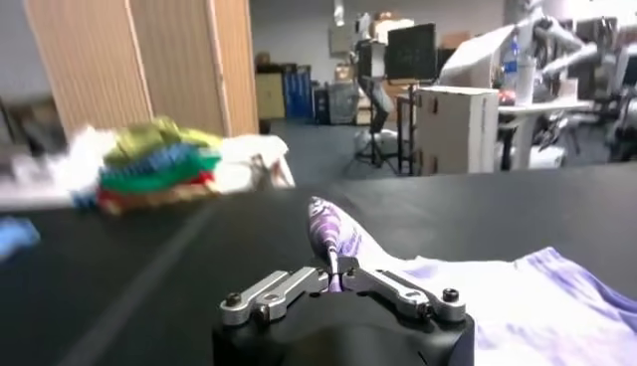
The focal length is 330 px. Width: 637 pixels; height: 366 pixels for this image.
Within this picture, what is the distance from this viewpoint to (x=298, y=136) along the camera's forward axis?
543.2 cm

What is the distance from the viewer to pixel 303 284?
0.19 metres

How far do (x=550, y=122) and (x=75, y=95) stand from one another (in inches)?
114.70

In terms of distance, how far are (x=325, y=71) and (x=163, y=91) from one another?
583.6 centimetres

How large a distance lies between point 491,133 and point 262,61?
278.10 inches

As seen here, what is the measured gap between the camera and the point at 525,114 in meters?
1.40

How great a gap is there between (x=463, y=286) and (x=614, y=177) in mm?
462

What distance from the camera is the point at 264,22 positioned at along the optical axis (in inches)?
285.31

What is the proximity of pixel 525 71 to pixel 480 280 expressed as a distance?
1332 mm

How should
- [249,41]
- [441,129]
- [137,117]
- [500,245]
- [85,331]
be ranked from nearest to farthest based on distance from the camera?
[85,331]
[500,245]
[441,129]
[137,117]
[249,41]

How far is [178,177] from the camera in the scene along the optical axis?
64.4 centimetres

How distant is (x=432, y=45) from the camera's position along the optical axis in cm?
200.7

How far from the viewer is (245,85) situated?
2.39 m

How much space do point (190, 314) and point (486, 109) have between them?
1.30 m

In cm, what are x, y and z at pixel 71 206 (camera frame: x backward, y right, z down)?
(-65.6, -50.2, 4.5)

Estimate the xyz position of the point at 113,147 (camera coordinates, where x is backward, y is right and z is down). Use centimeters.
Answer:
(-68.7, -43.4, -7.7)

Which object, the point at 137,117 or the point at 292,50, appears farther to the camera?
the point at 292,50

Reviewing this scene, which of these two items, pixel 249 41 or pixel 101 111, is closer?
pixel 101 111

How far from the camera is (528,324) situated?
9.86 inches

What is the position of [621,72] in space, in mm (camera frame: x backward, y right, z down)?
(-1726, 1610, -595)

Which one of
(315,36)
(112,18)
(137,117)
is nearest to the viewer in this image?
(112,18)

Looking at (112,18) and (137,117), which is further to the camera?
(137,117)

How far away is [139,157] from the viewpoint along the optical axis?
0.68 meters
